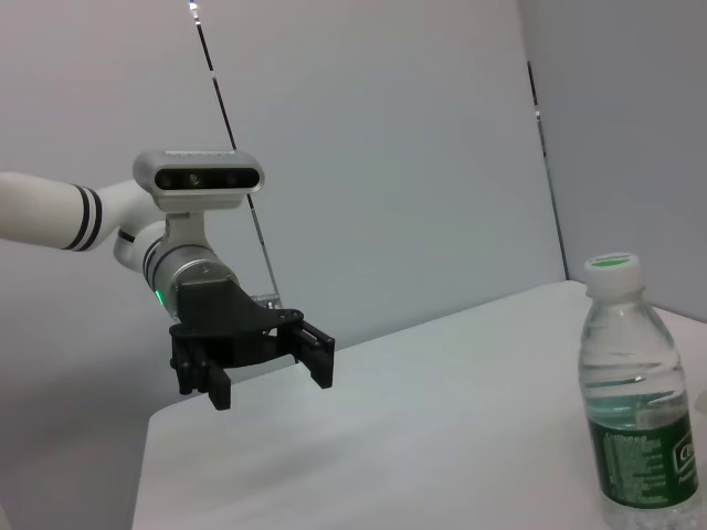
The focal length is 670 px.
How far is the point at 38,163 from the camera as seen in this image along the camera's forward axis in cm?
79.2

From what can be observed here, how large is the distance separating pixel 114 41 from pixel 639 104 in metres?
0.588

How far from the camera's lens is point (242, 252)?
0.865 meters

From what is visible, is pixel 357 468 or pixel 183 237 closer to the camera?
pixel 183 237

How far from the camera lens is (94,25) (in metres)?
0.775

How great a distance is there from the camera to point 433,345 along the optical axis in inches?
32.80

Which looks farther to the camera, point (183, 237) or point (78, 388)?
point (78, 388)

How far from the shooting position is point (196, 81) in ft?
2.655

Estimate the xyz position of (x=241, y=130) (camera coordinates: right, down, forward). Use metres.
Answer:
(-0.149, -0.169, 0.836)

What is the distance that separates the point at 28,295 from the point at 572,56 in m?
0.704

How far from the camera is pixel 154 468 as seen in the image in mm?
682

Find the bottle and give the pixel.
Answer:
(635, 420)

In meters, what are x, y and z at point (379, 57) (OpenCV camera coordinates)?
(0.024, -0.265, 0.853)

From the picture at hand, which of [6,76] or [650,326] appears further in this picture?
[6,76]

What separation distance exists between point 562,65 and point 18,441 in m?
0.810

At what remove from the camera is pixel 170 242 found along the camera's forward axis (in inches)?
20.34

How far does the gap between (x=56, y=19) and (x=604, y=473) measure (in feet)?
2.395

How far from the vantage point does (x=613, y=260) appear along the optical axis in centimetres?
39.6
